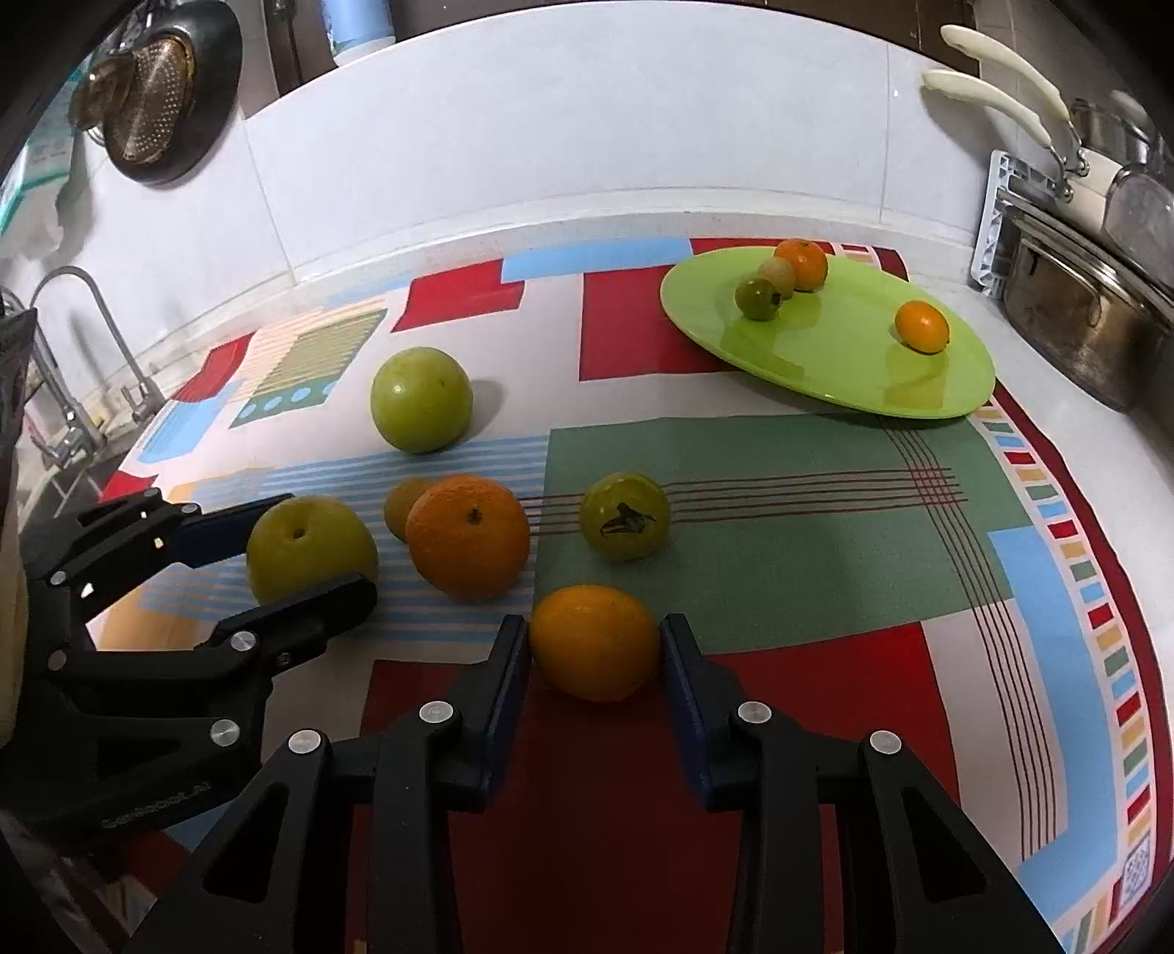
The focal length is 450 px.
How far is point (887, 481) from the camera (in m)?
0.16
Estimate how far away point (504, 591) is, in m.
0.14
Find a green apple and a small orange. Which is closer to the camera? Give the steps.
Green apple: at (422, 395), depth ≈ 17.9 cm
Small orange: at (467, 531), depth ≈ 12.7 cm
Compare the depths: 12.7 < 17.9
Closer: small orange
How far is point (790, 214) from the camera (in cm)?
30.9
